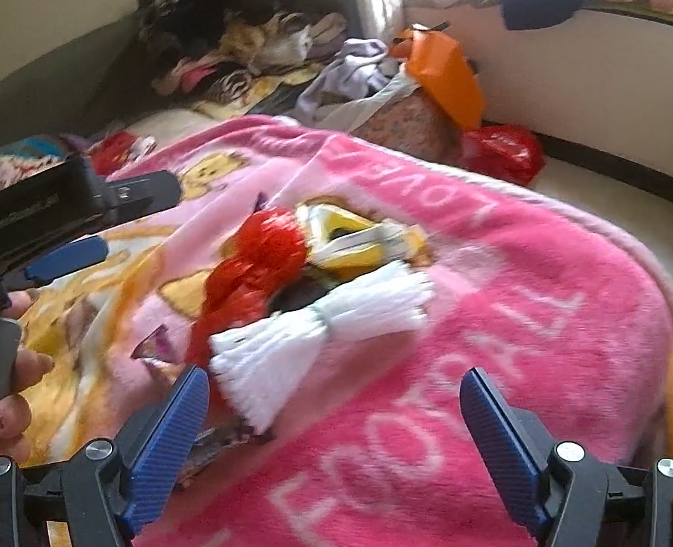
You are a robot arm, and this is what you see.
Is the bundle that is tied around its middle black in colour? No, the bundle tied around its middle is white.
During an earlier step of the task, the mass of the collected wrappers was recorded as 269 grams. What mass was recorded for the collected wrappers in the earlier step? 269 grams
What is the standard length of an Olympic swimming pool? An Olympic swimming pool is 50 metres long.
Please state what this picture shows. The picture shows a gripper above a pink patterned blanket on which a white bundle, crumpled red plastic and several wrappers are lying.
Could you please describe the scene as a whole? A pink blanket with pale lettering and cartoon figures is spread out in a room, with a white tied bundle, red plastic and assorted wrappers lying on it. Piles of clothing, an orange item and a red plastic bag are visible in the background. Dark gripper jaws with blue pads appear along the lower edge, and part of a hand is visible at the left.
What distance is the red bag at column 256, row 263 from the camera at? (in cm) 24.7 centimetres
